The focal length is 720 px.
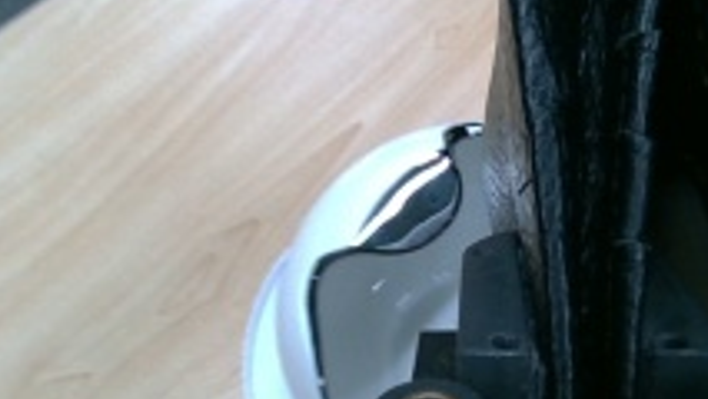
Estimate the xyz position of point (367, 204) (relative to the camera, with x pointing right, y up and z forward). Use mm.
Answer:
(5, -2, 222)

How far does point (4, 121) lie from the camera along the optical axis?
1.310 ft

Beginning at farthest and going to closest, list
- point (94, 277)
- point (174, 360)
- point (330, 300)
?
1. point (94, 277)
2. point (174, 360)
3. point (330, 300)

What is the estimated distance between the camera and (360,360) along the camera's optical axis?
8.53 inches

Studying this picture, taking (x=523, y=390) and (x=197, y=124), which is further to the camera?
(x=197, y=124)

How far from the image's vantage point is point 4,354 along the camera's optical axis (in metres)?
0.340

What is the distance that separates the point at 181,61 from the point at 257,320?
6.17 inches

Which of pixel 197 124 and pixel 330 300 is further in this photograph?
pixel 197 124

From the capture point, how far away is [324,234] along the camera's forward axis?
0.222 m

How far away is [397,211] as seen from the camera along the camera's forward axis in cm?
21.9

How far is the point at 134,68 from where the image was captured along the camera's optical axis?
407 millimetres

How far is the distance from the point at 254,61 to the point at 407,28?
0.273 feet

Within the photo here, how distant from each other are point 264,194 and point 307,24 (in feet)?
0.344

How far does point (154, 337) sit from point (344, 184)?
146 mm

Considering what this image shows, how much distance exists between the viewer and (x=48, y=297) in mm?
351

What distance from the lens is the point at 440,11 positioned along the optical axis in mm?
406

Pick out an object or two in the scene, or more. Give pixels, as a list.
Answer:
- white stand (280, 354)
- wallet (613, 104)

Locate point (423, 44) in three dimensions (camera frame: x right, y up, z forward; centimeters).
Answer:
(3.9, 8.3, 39.6)
